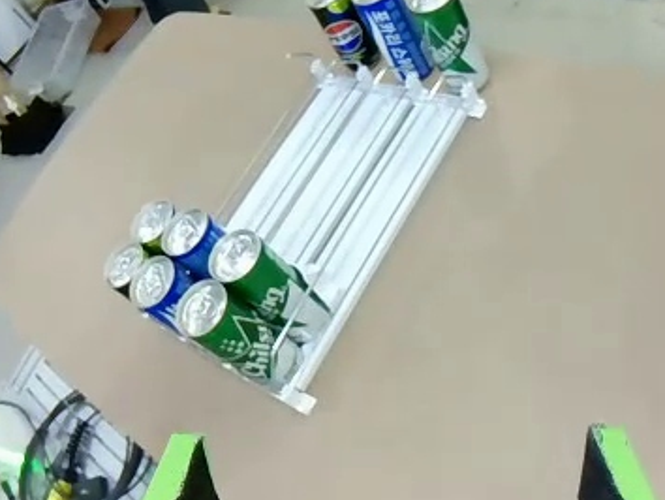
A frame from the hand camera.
Point (414, 173) appears at a camera distance of 0.72 m.
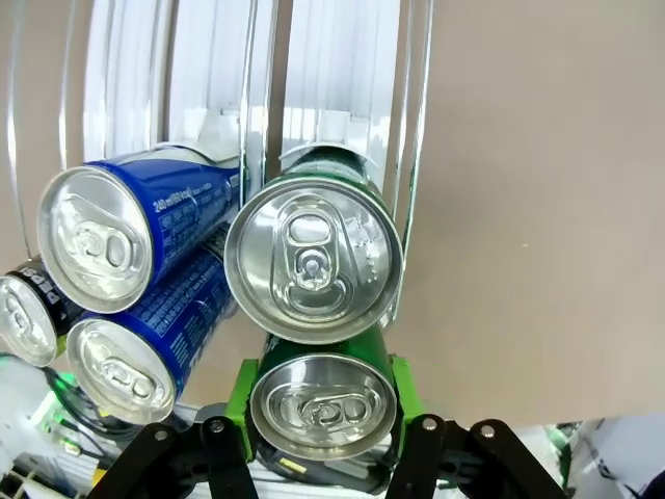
Point (586, 121) appears at a camera distance of 0.21 m.
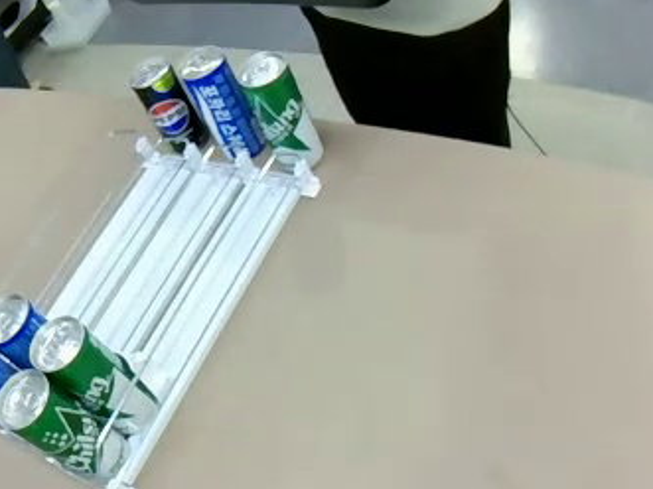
Point (575, 66) appears at a camera distance of 2.04 m.
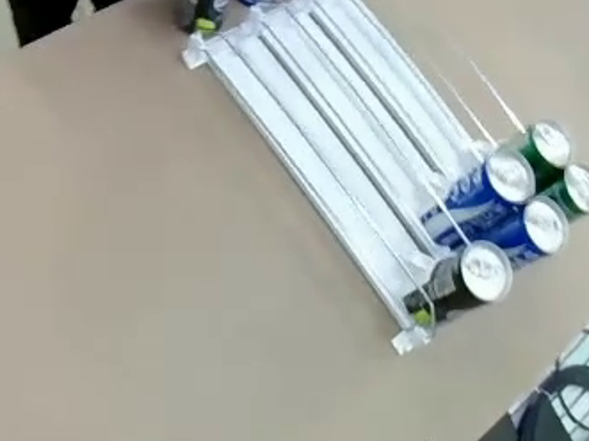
Point (330, 15) appears at a camera distance of 0.73 m.
